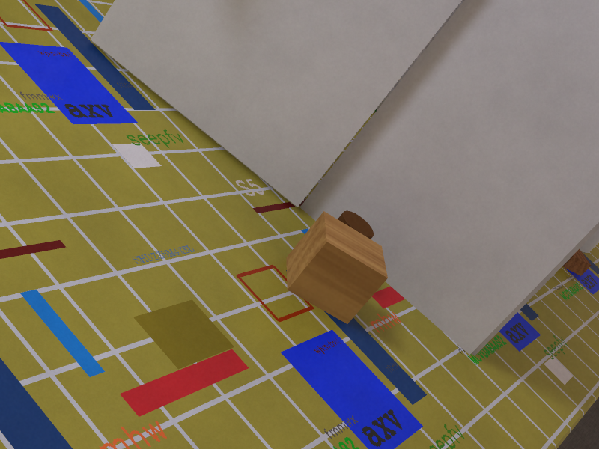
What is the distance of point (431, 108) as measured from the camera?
2.117 feet

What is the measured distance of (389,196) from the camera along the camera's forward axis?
2.196ft

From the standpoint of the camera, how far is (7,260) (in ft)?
1.46

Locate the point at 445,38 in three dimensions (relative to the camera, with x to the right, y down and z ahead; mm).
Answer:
(94, -120, 631)

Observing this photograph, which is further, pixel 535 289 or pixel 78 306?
pixel 535 289

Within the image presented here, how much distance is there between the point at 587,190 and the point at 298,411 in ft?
0.83

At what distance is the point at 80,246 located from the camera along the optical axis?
19.28 inches

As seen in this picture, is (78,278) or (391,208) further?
(391,208)

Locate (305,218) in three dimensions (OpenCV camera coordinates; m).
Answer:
(0.004, -0.004, 0.683)

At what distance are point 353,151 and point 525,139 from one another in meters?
0.12

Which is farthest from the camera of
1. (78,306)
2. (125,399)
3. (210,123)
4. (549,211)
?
(210,123)

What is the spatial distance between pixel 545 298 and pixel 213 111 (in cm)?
36.8

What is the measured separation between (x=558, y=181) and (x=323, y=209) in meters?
0.16

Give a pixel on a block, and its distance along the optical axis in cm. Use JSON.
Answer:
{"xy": [335, 268], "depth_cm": 58.1}

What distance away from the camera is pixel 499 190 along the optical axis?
2.112 ft

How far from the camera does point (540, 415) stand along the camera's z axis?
2.210 feet

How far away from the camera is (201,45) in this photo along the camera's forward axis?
26.17 inches

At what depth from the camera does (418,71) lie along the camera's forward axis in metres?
0.64
